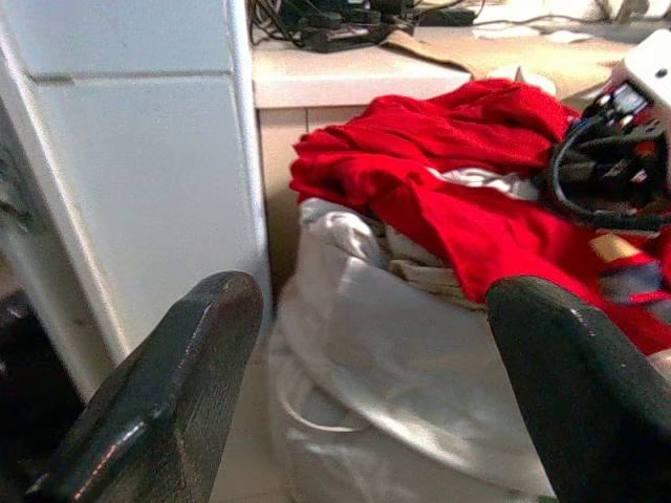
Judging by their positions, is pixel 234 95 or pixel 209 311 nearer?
pixel 209 311

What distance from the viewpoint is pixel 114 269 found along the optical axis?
333 millimetres

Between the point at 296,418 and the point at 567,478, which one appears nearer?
the point at 567,478

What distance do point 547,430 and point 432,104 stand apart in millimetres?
410

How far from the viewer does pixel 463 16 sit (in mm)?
918

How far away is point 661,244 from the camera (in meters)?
0.317

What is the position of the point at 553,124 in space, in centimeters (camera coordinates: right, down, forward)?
(20.2, -12.8, 39.0)

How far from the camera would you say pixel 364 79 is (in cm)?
51.9

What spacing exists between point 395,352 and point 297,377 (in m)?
0.090

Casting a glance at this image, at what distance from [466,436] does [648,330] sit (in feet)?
0.450

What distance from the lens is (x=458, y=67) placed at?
0.571 m

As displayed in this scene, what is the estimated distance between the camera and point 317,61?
0.586 m

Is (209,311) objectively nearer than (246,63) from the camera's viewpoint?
Yes

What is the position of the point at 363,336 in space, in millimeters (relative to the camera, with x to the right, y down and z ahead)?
(17, 55, 299)

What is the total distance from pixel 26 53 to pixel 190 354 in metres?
0.270

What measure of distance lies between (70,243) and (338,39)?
51.8cm

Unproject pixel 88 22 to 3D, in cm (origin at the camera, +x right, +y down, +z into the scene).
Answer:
(-14.3, -13.6, 23.5)

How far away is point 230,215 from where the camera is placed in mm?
333

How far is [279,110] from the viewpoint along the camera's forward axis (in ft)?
1.712

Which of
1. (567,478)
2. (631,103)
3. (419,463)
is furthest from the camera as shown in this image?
(419,463)

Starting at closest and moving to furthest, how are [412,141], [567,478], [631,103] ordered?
[567,478]
[631,103]
[412,141]

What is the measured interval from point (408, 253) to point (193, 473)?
0.230 meters

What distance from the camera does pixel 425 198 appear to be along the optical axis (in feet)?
0.921
